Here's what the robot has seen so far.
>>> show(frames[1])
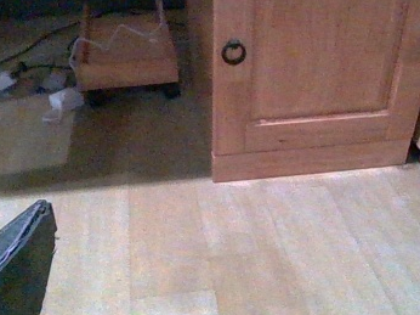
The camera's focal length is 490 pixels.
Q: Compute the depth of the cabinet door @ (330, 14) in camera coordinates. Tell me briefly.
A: Looks like 795 millimeters.
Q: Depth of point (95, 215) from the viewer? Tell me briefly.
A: Estimated at 907 millimeters.
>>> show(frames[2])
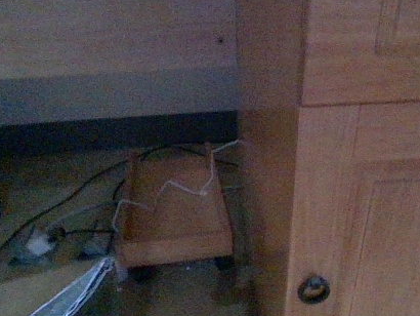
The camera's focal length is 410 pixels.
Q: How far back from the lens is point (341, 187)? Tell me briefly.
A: 416 millimeters, roughly.
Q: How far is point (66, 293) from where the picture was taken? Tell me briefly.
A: Point (66, 293) sits about 86 millimeters away.
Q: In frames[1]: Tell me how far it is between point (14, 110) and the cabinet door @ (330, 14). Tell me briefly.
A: roughly 833 millimeters
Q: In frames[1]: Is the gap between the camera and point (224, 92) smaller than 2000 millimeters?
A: Yes.
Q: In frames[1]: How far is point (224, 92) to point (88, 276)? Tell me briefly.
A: approx 381 millimeters
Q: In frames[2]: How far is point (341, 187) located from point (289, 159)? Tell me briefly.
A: 62 millimeters
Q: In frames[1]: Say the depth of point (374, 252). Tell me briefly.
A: Around 827 millimeters.
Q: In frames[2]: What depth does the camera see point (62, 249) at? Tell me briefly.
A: About 1175 millimeters.
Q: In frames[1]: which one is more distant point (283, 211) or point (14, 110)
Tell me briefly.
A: Point (14, 110) sits farther back.
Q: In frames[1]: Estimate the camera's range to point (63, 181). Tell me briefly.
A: Estimated at 988 millimeters.
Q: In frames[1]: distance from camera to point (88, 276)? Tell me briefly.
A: 789 millimeters or so.
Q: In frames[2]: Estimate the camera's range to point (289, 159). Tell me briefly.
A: Roughly 418 millimeters.
